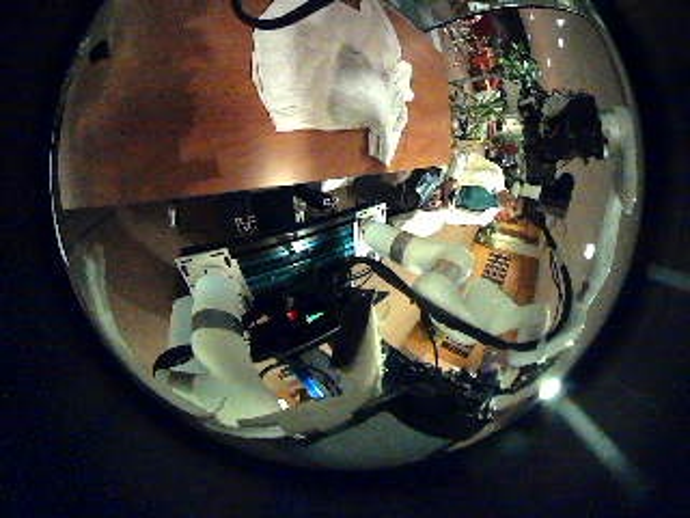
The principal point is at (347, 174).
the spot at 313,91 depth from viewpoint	11.9 inches
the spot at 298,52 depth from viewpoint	10.2 inches
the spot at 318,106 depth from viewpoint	12.3 inches
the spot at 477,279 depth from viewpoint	8.9 inches
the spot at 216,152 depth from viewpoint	8.6 inches
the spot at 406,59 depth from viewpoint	18.5 inches
